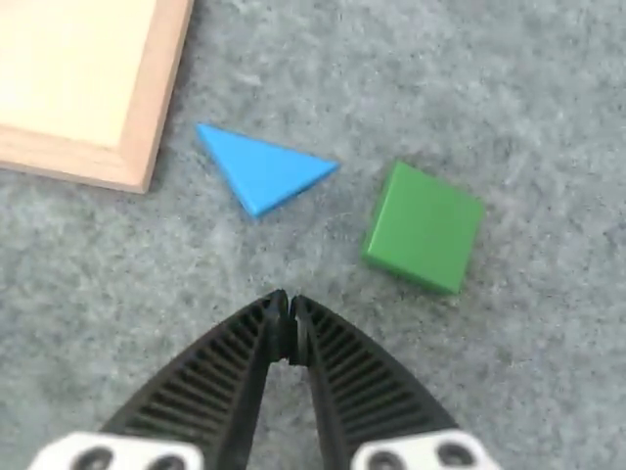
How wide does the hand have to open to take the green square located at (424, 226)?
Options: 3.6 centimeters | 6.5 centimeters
3.6 centimeters
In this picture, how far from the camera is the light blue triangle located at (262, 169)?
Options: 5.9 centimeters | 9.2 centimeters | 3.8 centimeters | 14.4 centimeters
14.4 centimeters
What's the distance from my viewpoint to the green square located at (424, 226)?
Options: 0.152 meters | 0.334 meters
0.152 meters
